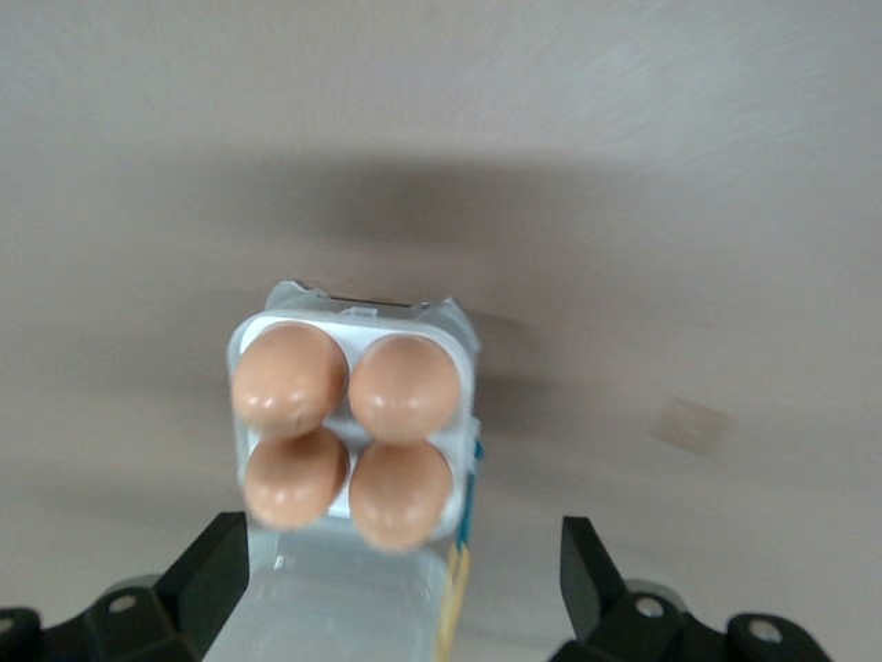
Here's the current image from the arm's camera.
Where is the brown egg at x=290, y=378 left-right relative to the gripper fingers, and how far (inches)? Positive means right. -> -1.9
How far ahead along the tool axis is the brown egg at x=290, y=378 from the TCP (inches)? -> 1.8
Is the brown egg at x=290, y=378 higher or lower than the gripper's aim point in the wrist camera, and by what distance (inches)? Count up as positive. -> 1.5
